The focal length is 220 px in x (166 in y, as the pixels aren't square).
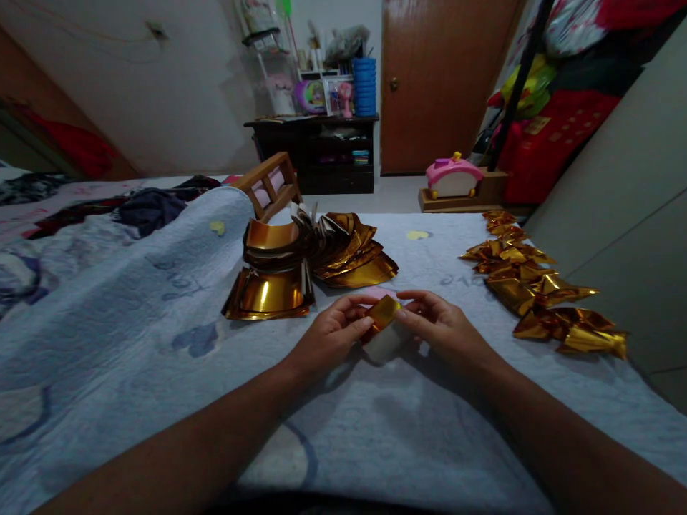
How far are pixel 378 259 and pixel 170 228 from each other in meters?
0.429

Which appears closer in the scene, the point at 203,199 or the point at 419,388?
the point at 419,388

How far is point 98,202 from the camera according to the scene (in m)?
0.944

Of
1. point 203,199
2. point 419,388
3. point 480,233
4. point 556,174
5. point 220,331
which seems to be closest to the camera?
point 419,388

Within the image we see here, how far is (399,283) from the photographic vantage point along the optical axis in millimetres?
398

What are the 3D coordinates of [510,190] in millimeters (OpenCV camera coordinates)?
(780, -413, 974)

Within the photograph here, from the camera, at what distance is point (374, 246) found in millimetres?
455

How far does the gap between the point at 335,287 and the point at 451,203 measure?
0.979 meters

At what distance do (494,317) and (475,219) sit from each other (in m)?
0.349

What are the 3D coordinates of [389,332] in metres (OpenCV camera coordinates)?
(0.057, 0.122, 0.273)

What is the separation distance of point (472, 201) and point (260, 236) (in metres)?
1.068

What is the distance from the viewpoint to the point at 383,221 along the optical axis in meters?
0.583

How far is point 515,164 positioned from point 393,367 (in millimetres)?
1157

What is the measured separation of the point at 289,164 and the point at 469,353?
1.145m

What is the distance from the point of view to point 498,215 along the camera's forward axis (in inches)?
20.77

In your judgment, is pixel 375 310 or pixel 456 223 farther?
pixel 456 223

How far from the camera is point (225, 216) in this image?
58.5cm

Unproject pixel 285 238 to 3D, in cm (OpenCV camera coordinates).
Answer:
(-10.8, -4.9, 42.9)

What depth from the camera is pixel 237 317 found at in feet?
1.115

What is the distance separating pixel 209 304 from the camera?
40.7 centimetres

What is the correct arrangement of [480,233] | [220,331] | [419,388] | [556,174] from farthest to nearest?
[556,174], [480,233], [220,331], [419,388]

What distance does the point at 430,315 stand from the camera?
28.4 centimetres

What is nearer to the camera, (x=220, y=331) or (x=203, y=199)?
(x=220, y=331)
